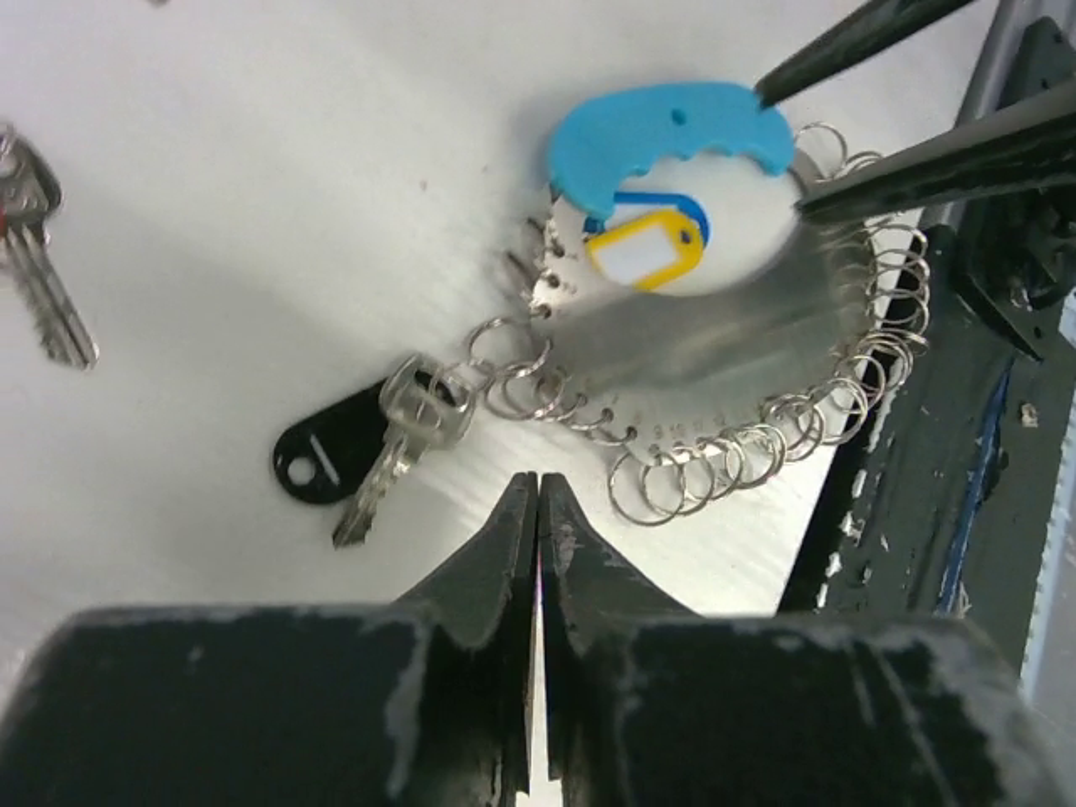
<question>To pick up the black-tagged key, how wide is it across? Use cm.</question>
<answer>2.8 cm</answer>
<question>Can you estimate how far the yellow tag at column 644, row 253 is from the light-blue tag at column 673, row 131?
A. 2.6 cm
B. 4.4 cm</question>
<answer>B. 4.4 cm</answer>
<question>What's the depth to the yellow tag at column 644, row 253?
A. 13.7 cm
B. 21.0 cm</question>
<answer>B. 21.0 cm</answer>
